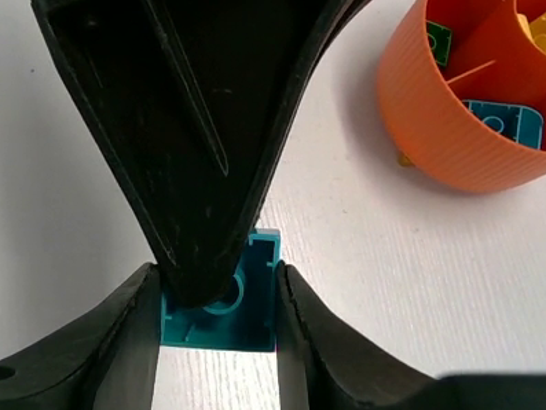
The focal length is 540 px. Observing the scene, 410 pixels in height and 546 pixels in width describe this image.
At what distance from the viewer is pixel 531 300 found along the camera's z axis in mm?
394

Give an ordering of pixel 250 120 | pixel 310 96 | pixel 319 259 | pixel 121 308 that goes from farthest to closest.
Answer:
pixel 310 96, pixel 319 259, pixel 250 120, pixel 121 308

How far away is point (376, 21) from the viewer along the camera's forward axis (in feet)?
1.445

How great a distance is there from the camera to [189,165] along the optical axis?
5.09 inches

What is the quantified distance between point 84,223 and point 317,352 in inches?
11.08

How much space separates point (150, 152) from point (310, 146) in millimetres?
270

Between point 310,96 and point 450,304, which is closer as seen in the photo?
point 450,304

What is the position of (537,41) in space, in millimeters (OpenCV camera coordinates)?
(165, -102, 348)

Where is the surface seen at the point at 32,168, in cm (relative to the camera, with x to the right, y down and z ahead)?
(-15.5, -2.4, 33.9)

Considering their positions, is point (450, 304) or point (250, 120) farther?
point (450, 304)

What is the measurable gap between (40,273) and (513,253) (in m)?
0.329

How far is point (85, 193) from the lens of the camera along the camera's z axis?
343 millimetres

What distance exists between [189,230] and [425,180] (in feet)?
0.996

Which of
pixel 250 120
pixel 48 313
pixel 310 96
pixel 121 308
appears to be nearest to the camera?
pixel 121 308

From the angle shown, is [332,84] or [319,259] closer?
[319,259]

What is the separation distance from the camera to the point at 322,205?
0.379 m

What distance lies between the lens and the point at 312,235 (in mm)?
370

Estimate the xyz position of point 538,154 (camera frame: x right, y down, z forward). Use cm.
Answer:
(15.2, -2.9, 31.7)

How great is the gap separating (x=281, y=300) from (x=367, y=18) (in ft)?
1.202

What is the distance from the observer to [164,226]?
0.434 feet

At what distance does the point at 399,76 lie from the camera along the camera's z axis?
1.169 ft

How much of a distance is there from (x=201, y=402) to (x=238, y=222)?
0.730ft

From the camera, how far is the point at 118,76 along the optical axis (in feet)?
0.410
